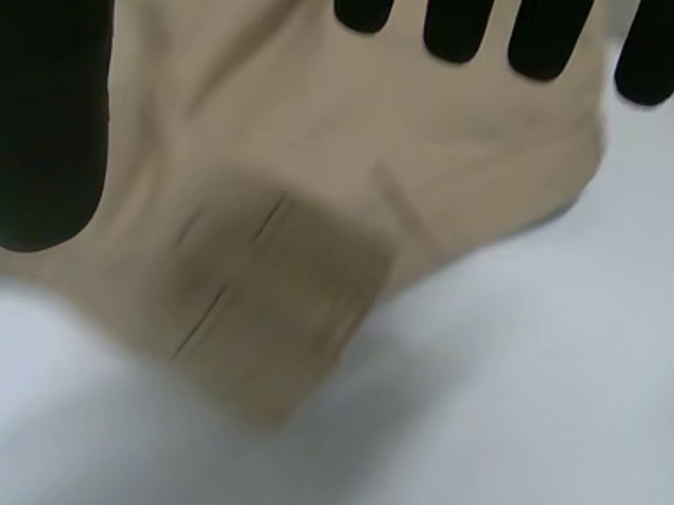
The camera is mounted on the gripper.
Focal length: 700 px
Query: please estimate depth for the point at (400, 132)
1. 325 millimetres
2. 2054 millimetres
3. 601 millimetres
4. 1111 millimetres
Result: 1.
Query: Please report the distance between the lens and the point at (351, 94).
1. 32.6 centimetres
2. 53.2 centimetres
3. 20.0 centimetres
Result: 1.
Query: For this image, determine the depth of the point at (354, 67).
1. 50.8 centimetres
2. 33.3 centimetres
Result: 2.
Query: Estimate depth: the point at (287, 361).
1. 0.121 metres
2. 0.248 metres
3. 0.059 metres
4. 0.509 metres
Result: 2.
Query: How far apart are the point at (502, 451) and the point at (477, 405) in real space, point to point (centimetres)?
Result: 1.9 centimetres
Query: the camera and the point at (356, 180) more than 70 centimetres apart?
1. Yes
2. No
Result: 2.
